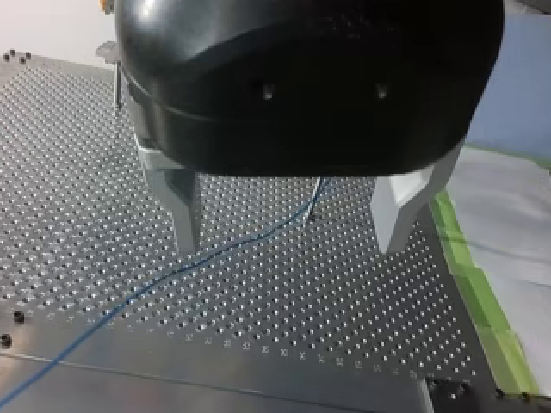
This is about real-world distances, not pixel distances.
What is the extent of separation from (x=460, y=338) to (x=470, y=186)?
1.373ft

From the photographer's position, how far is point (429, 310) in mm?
647

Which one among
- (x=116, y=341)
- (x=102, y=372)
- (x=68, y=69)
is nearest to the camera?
(x=102, y=372)

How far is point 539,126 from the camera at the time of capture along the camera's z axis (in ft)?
4.138

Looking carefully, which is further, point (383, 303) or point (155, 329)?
point (383, 303)

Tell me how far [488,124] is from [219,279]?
912 millimetres

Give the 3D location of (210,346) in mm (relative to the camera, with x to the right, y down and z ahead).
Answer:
(-66, 143, 525)

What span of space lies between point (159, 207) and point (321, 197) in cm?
25.5

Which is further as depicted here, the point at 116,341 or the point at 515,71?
the point at 515,71

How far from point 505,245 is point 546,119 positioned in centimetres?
58.2

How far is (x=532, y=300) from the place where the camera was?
0.718 meters

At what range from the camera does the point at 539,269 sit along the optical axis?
0.791 metres

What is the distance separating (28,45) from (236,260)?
117.5 cm

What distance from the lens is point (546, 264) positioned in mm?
810

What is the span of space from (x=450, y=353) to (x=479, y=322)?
8.0 centimetres

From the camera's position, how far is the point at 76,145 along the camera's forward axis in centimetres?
78.8

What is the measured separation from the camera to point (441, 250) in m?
0.765

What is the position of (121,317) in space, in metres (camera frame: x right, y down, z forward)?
(-0.159, 0.115, 0.530)

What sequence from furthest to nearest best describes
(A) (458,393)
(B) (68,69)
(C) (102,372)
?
(B) (68,69) → (A) (458,393) → (C) (102,372)

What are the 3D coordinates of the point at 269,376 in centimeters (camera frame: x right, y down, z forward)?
(-0.6, 16.7, 51.2)

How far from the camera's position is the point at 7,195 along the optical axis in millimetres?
653

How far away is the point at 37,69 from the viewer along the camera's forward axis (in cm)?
98.0
